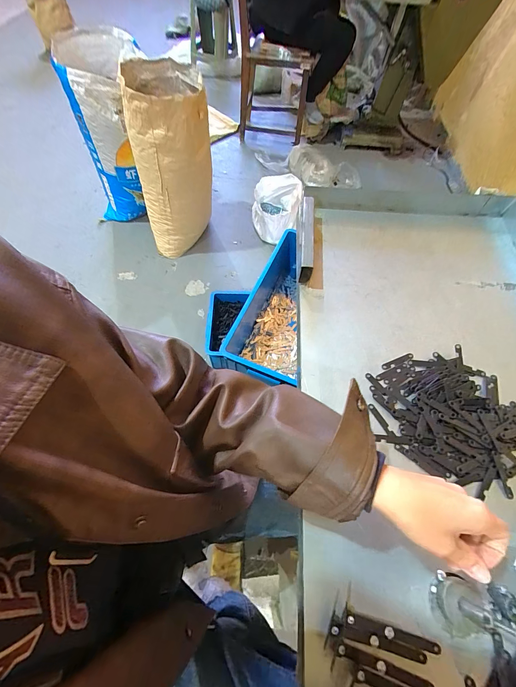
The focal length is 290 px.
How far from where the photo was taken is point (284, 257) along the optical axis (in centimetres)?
119.6

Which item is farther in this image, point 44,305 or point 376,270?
point 376,270

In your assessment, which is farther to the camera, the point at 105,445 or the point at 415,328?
the point at 415,328

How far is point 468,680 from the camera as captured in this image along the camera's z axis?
0.261 metres

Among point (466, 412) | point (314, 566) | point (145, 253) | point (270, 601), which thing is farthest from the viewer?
point (145, 253)

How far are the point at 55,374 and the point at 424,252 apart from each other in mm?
587

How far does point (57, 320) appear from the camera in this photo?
18.6cm

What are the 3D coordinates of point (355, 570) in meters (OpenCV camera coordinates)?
(0.100, 0.235, 0.296)

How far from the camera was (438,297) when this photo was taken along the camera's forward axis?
46.9 cm

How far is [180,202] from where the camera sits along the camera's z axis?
134.5 centimetres

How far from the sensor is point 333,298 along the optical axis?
0.465 m

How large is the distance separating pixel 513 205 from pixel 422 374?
0.445 meters

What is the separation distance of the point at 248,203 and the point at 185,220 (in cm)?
60.6

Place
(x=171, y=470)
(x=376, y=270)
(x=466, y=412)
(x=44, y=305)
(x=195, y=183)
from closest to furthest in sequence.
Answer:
(x=44, y=305)
(x=171, y=470)
(x=466, y=412)
(x=376, y=270)
(x=195, y=183)

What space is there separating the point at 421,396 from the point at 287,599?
0.750 m

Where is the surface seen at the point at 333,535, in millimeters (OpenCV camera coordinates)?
(81, 208, 310)

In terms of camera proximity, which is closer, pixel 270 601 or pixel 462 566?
pixel 462 566

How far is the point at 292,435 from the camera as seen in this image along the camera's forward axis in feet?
0.833

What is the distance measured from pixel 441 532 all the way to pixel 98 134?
1.732 meters

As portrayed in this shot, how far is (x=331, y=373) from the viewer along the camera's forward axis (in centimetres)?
39.8

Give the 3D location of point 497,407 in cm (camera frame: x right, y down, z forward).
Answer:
(31.4, 8.4, 37.6)

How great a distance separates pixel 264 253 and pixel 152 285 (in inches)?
25.36

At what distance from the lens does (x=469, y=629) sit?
0.271 meters
